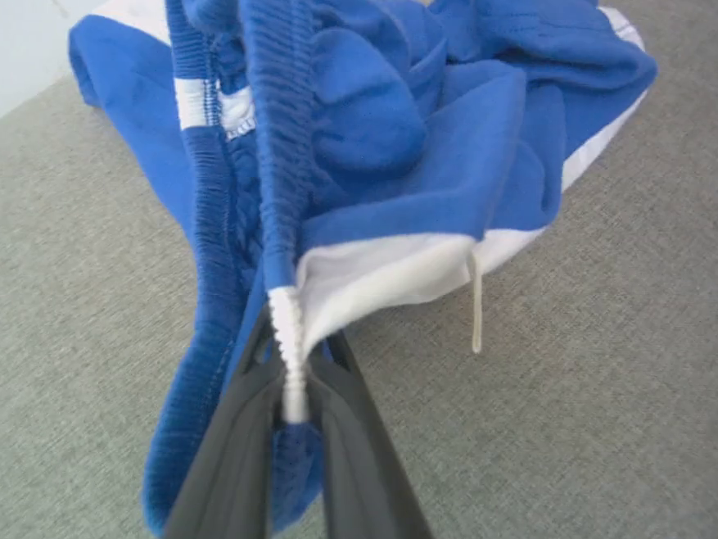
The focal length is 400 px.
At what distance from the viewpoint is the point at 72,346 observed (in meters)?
0.16

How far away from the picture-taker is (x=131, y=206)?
0.627 feet

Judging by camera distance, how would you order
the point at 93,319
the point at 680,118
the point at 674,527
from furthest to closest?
the point at 680,118 → the point at 93,319 → the point at 674,527

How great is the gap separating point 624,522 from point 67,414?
0.21 meters

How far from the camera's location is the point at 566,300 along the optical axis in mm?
165

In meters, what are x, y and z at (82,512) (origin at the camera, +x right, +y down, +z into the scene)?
(-0.101, 0.090, 0.137)

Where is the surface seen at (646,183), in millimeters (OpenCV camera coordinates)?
(125, -38, 185)

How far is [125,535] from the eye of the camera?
0.441 feet

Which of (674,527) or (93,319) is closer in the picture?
(674,527)

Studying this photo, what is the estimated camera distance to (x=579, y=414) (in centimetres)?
15.2

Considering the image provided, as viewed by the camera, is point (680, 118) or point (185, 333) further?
point (680, 118)

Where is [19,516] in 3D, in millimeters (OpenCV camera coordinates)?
(-127, 93, 136)

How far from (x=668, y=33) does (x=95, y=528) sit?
1.145 feet

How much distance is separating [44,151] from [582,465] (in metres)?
0.30

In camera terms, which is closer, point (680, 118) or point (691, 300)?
point (691, 300)

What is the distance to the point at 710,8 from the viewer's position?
8.81 inches

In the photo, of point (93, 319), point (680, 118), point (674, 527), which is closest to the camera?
point (674, 527)

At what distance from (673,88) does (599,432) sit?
17.0cm

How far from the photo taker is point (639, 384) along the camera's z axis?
15.6 centimetres

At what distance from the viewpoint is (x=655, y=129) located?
7.68 inches

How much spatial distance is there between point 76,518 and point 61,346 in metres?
0.07

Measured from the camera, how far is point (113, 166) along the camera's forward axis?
0.661 ft

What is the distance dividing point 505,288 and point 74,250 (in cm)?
19.9
